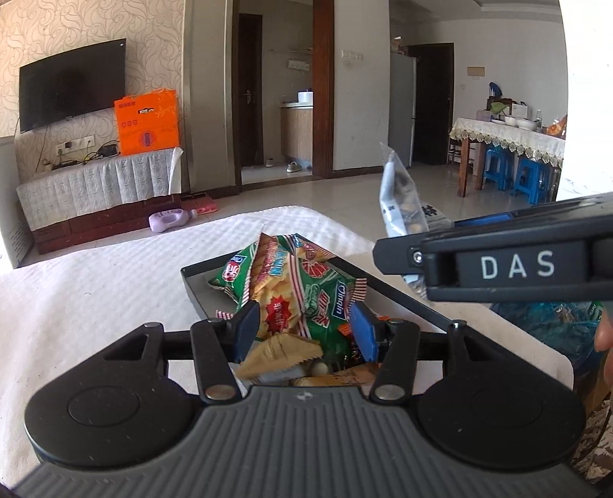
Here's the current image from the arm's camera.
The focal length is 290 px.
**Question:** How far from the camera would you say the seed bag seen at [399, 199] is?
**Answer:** 14.6 cm

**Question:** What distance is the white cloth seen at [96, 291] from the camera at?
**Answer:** 32.9 cm

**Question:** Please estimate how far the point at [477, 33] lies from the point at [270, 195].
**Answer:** 395.2 cm

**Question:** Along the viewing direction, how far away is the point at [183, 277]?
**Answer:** 30.0 cm

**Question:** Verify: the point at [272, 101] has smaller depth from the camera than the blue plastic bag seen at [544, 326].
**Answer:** No

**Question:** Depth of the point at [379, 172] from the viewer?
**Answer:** 320.8 cm

